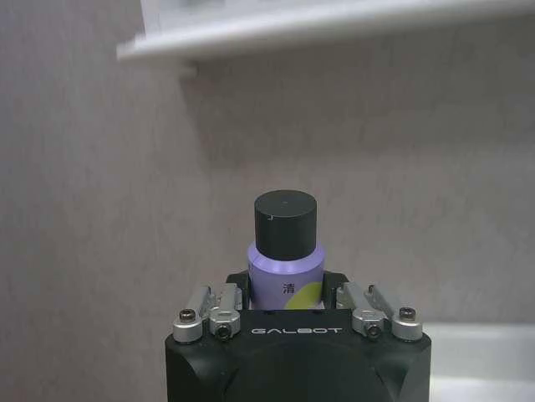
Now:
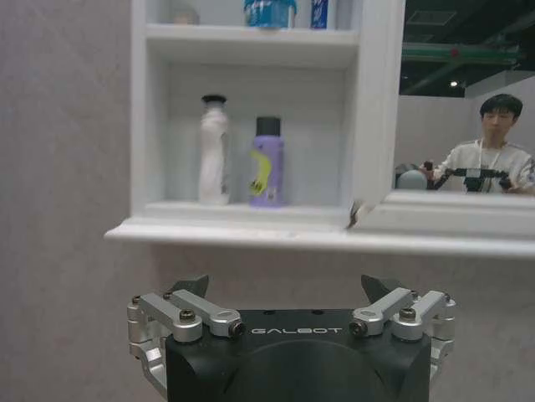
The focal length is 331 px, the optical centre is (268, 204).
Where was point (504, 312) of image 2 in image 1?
out of view
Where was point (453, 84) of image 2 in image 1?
out of view
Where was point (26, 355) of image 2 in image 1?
[86, 243]
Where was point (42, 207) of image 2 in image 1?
[68, 79]
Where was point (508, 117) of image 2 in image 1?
out of view
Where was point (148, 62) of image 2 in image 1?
out of view
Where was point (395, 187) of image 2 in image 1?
out of view
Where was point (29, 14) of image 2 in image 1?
out of view
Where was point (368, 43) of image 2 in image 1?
out of view
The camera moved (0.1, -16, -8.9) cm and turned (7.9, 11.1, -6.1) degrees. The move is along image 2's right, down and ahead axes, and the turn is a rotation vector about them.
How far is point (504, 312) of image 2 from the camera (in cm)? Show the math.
Same point in image 1: out of view, so can't triangulate
Estimated depth ≈ 52.1 cm
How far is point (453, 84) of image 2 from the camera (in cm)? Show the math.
Same point in image 1: out of view, so can't triangulate
Estimated depth ≈ 41.4 cm
